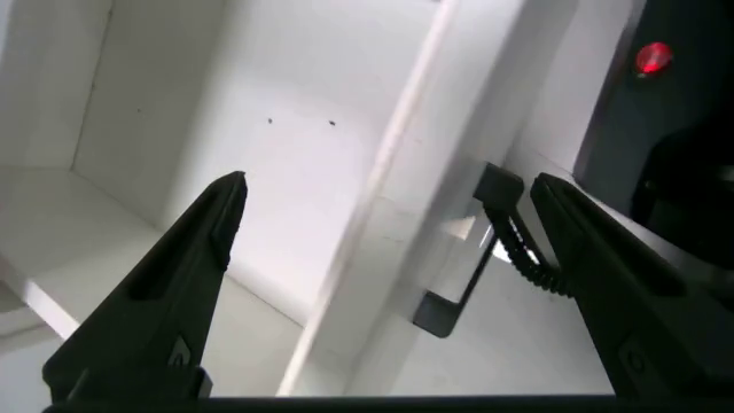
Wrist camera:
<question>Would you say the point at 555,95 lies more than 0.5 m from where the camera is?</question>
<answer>no</answer>
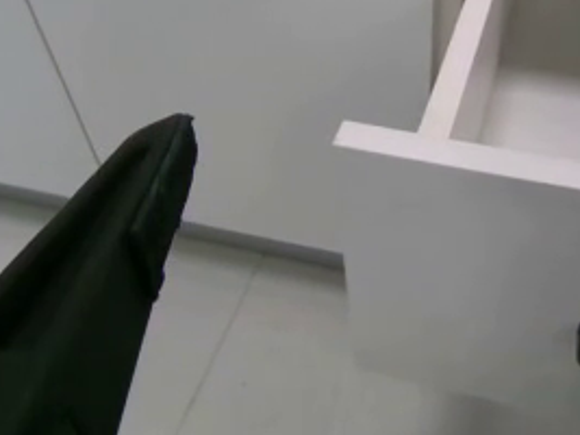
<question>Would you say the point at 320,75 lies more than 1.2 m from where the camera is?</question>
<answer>no</answer>
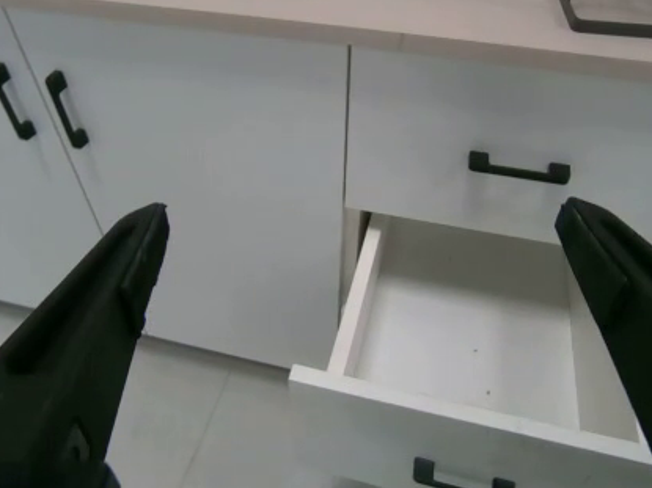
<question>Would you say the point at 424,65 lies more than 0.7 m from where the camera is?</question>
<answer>no</answer>
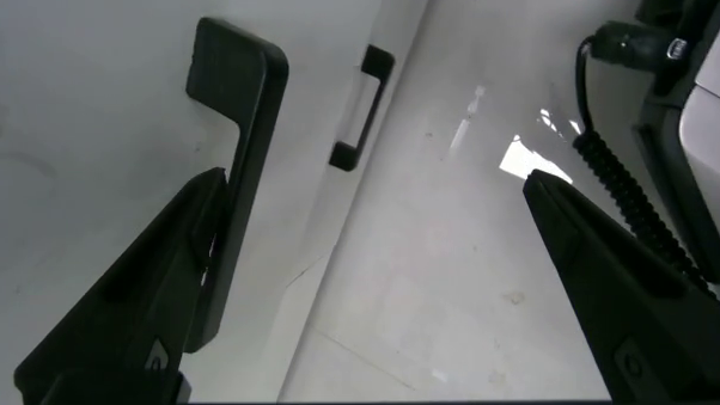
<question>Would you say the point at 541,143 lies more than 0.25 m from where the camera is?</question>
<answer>yes</answer>
